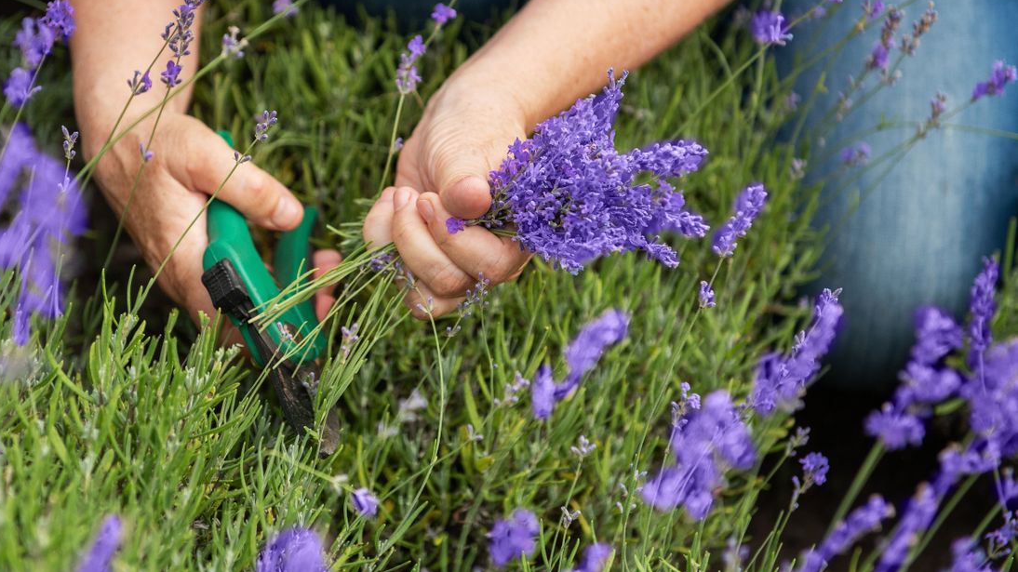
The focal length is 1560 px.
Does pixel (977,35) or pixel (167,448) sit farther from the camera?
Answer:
Pixel (977,35).
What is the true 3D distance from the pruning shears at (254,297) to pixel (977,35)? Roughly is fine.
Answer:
51 centimeters.
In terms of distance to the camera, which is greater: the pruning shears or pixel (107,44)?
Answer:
Pixel (107,44).
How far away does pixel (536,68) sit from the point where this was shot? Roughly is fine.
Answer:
76 centimeters.
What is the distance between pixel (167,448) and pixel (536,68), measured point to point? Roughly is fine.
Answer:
28 centimeters.
